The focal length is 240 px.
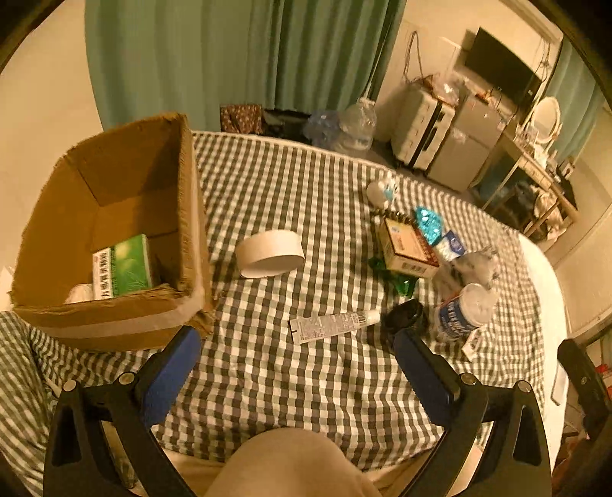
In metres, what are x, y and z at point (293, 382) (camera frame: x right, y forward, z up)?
(-0.004, 0.238, -0.136)

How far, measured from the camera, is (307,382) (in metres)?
0.24

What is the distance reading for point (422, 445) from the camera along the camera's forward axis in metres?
0.19

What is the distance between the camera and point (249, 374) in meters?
0.24

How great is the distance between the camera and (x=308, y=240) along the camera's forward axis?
0.34m

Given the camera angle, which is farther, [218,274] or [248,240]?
[218,274]

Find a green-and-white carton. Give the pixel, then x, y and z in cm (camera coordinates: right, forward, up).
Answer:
(122, 268), at (-18.1, 19.6, -0.7)

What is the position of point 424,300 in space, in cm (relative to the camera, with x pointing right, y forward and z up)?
(18.9, 30.8, -5.8)

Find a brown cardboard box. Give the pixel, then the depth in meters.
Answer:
[115, 321], 0.139 meters

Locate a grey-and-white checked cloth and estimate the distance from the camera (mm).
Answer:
[268,382], 235 mm

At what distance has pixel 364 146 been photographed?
4.462ft

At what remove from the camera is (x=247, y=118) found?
52.36 inches

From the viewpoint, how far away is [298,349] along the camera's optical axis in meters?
0.26

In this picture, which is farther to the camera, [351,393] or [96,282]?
[351,393]

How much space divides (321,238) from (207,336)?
20.5 cm

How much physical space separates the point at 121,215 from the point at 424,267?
18.45 inches

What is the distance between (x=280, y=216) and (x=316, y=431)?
0.29 meters

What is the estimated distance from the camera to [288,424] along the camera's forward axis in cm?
20.9

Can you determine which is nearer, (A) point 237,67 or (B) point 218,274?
(B) point 218,274

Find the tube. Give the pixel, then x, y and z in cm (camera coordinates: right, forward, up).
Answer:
(333, 325), at (4.5, 27.6, -7.8)

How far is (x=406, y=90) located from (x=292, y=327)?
6.230 feet
